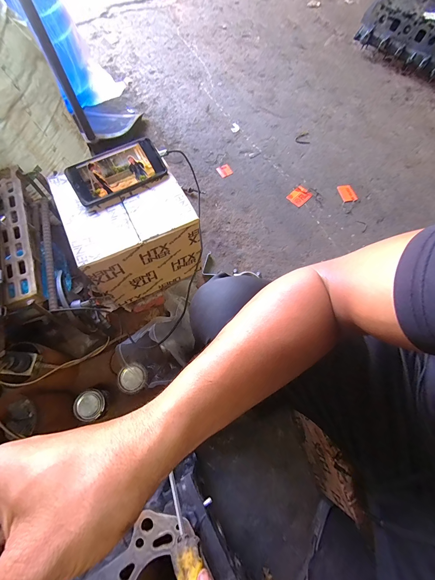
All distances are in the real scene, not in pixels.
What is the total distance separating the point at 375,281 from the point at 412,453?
0.26m

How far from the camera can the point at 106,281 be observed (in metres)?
0.49

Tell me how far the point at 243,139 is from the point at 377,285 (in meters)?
1.04

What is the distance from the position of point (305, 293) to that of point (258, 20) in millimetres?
1848

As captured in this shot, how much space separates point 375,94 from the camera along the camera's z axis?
117.6 cm

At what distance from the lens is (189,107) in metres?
1.12

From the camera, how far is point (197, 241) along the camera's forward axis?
1.698 feet

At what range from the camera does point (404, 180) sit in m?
0.98

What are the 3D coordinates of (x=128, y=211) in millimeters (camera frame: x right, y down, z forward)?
(-162, -143, 467)

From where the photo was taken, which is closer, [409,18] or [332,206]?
[332,206]

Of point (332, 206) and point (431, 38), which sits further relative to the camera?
point (431, 38)

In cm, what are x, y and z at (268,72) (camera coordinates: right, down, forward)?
(24.5, -104.6, 123.4)

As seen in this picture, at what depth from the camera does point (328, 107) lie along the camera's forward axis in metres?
1.14

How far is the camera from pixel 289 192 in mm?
954

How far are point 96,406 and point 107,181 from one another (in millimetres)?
489

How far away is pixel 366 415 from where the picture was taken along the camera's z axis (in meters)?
0.33

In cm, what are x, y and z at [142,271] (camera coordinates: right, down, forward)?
(-15.0, -3.7, 51.8)

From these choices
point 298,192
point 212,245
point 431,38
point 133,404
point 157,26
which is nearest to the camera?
point 133,404

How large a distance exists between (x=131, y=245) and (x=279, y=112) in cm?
107.2

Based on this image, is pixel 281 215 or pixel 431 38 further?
pixel 431 38

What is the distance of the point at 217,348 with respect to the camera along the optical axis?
210 mm

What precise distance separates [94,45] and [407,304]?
180.5 centimetres

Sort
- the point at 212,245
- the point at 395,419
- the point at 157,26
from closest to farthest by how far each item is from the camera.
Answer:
the point at 395,419
the point at 212,245
the point at 157,26
